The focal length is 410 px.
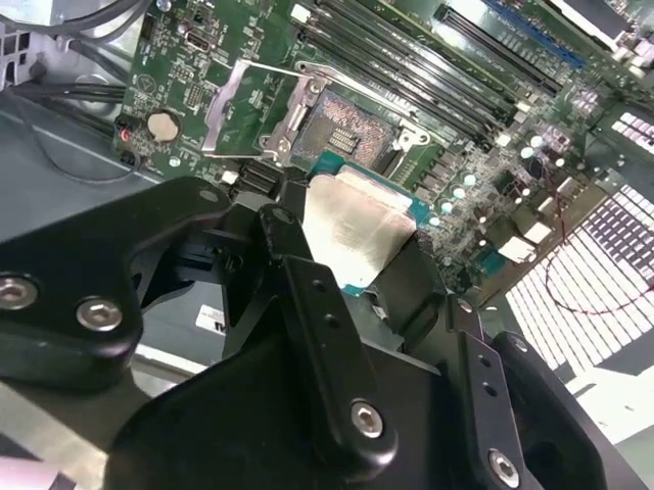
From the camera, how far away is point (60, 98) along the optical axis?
0.280 m

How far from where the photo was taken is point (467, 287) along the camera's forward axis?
0.330 m

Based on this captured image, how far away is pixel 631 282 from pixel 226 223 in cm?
23.5

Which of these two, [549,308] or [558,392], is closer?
[558,392]

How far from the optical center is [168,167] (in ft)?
0.978

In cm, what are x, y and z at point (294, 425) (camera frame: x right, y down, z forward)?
(-0.5, 2.9, 6.4)

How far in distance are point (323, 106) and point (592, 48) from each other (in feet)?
0.481

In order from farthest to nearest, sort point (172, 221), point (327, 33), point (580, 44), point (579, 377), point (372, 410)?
point (327, 33) → point (579, 377) → point (580, 44) → point (172, 221) → point (372, 410)

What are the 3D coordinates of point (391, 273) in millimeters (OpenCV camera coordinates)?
(25, 11, 150)

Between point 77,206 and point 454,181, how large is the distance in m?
0.252

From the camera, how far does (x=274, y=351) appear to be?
2.95 inches

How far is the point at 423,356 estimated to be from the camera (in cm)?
10.9

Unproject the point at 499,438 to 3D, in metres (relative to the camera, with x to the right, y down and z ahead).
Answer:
(0.031, 0.035, 0.072)

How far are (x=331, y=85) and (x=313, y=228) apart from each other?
0.481ft

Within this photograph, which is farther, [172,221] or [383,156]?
[383,156]

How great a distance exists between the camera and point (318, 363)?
6.7 centimetres

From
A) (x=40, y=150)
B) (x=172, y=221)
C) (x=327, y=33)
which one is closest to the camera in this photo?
(x=172, y=221)

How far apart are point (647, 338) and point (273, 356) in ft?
0.727

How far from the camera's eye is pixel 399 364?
0.088m

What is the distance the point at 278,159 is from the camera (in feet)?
0.944

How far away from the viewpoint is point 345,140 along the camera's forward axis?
277 mm

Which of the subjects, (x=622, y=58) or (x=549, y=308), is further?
(x=549, y=308)

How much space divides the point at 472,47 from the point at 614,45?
0.257 ft
